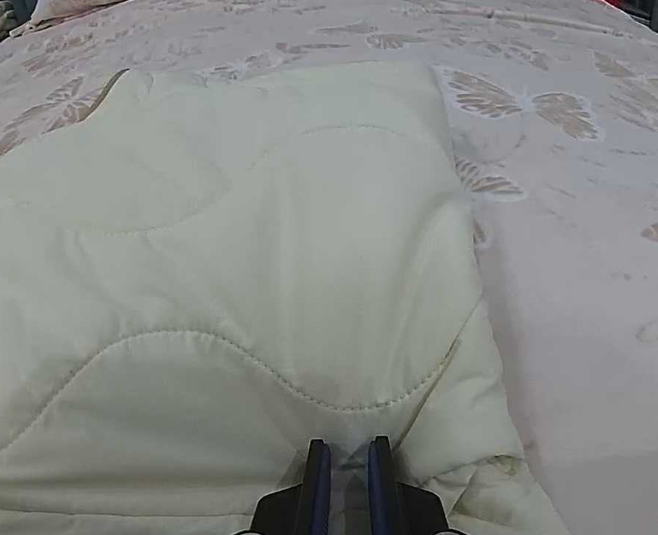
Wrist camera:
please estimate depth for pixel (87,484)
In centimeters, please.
9.6 cm

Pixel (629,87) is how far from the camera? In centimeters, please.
36.6 cm

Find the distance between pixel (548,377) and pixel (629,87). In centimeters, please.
40.0 cm

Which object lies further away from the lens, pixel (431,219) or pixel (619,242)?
pixel (619,242)

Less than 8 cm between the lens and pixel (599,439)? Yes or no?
no

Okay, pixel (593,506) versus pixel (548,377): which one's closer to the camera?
pixel (593,506)

